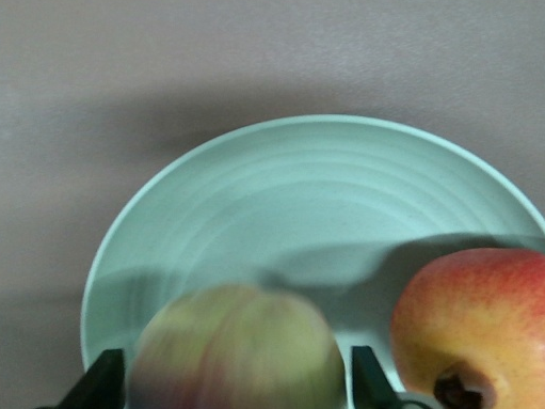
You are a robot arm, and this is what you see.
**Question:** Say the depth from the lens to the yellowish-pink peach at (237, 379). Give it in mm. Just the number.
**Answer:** 112

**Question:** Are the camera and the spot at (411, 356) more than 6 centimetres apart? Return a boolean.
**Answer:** True

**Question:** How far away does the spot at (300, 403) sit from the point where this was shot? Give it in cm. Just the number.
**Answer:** 11.4

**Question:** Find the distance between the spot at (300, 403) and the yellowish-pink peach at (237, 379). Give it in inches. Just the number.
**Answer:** 0.7

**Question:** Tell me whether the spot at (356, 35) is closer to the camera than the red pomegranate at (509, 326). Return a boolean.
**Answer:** False

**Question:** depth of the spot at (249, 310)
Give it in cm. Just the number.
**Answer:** 13.2

